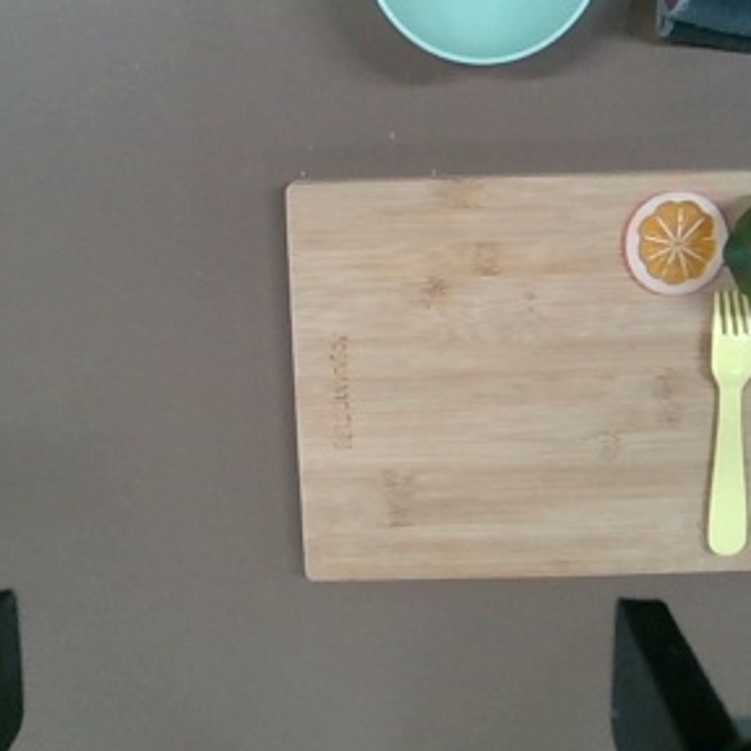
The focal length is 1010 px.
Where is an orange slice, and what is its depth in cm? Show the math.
Location: (679, 230)
Opposite edges: (675, 191), (675, 293)
Size in the image = 293 − 191 = 102 px
True size ≈ 5.6 cm
Distance = focal length × true size / size in the image = 1010 × 5.6 / 102 = 55.5 cm
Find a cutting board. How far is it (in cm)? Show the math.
Location: (504, 408)
Opposite edges: (584, 177), (593, 575)
Size in the image = √((593 − 584)² + (575 − 177)²) = 398 px
True size ≈ 23.7 cm
Distance = focal length × true size / size in the image = 1010 × 23.7 / 398 = 60.1 cm
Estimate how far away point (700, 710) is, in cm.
11.6
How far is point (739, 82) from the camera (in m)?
0.553
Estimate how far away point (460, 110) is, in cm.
55.9
